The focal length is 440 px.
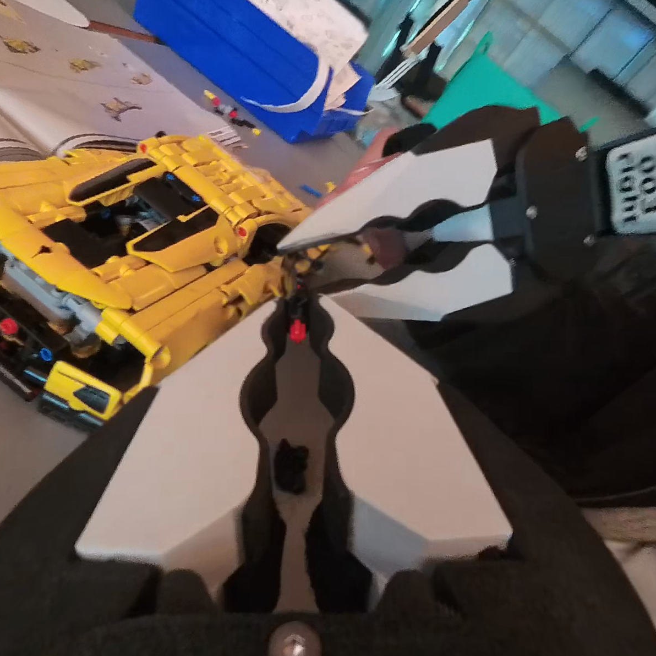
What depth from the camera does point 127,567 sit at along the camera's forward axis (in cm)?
5.9

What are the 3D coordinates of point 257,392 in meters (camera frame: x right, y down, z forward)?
(-0.016, 0.014, 0.097)

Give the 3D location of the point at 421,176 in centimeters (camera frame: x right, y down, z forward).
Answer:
(3.6, -5.9, 17.8)

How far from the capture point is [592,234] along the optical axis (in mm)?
221

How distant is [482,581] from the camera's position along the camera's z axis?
0.199 feet

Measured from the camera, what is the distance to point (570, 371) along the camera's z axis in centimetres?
36.0

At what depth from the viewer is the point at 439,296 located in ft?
0.61

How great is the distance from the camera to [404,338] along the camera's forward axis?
1.248 ft

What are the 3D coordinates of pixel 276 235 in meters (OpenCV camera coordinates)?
(-0.034, -0.060, 0.287)

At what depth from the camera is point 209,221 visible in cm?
20.5

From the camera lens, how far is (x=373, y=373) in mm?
100

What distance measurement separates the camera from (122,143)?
303 millimetres
